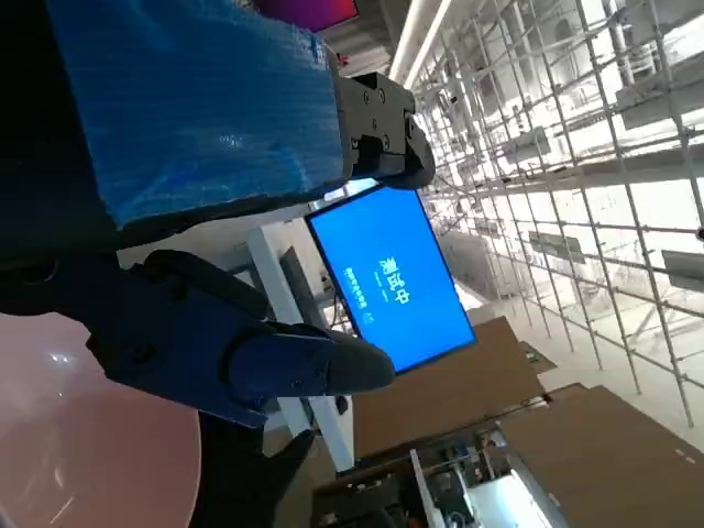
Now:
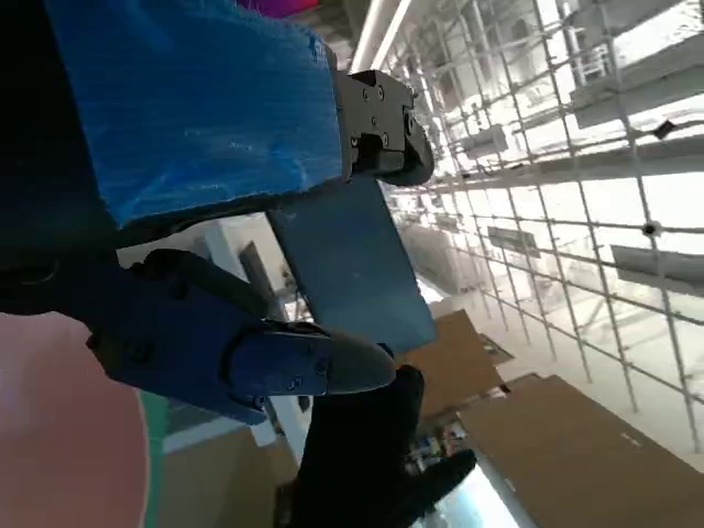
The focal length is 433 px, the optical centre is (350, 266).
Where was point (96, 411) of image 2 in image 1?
[156, 401]
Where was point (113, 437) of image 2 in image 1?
[171, 424]
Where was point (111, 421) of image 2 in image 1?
[169, 410]
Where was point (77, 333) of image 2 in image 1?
hidden
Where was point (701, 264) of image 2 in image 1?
out of view
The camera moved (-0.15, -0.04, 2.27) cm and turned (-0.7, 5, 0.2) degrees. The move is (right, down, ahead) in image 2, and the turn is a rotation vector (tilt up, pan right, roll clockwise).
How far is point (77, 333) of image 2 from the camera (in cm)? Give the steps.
In image 1: hidden, so can't triangulate
Depth by eye ~ 31.0 cm
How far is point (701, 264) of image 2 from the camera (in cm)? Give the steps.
In image 1: out of view, so can't triangulate
Depth by eye ~ 263.0 cm
